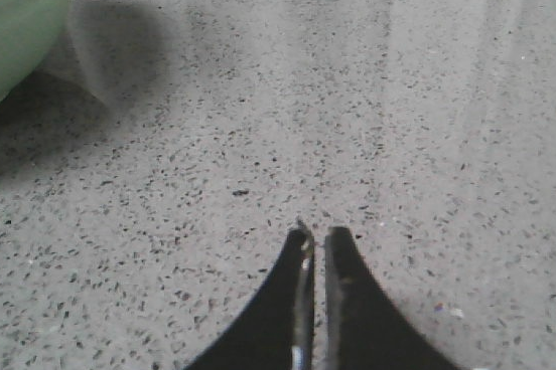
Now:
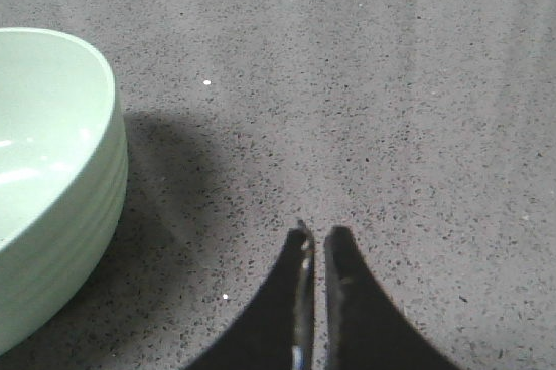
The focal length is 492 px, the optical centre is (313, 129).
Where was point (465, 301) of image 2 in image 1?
[427, 128]
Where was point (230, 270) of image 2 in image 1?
[175, 105]
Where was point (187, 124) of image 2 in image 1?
[148, 6]
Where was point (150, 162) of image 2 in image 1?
[103, 30]
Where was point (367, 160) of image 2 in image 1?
[333, 33]
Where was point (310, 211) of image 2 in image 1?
[269, 66]
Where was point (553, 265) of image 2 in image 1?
[521, 105]
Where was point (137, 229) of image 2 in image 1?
[79, 74]
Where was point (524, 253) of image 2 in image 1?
[491, 97]
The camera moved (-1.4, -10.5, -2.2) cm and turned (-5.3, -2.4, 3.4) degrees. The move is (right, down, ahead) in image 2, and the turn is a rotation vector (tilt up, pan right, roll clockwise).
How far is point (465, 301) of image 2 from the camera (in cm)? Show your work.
In image 1: (427, 128)
Lens distortion: small
Without the rotation = (427, 128) rotated by (5.3, 2.4, -3.4) degrees = (448, 75)
Disparity in y = 75 - 301 = -226 px
Pixels from centre = 75 - 129 = -54 px
Depth = (focal length × move down - pixels from centre × move ahead) / disparity = (492 × (-10.5) - (-54) × (-2.2)) / (-226) = (-5166 - 118.8) / (-226) = -5284.8 / (-226) = 23.4 cm
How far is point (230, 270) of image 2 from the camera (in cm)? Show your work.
In image 1: (175, 105)
Lens distortion: small
Without the rotation = (175, 105) rotated by (5.3, 2.4, -3.4) degrees = (193, 67)
Disparity in y = 67 - 270 = -203 px
Pixels from centre = 67 - 129 = -62 px
Depth = (focal length × move down - pixels from centre × move ahead) / disparity = (492 × (-10.5) - (-62) × (-2.2)) / (-203) = (-5166 - 136.4) / (-203) = -5302.4 / (-203) = 26.1 cm
